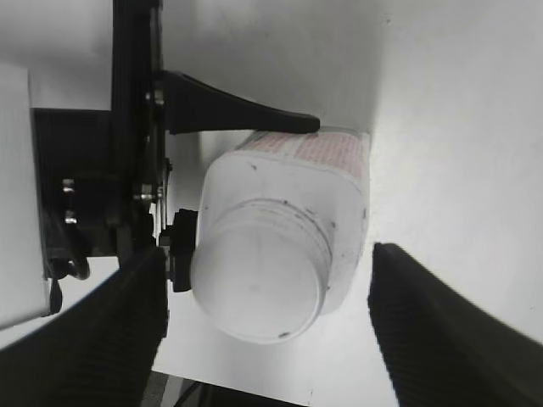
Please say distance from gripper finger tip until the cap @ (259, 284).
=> 1.6 centimetres
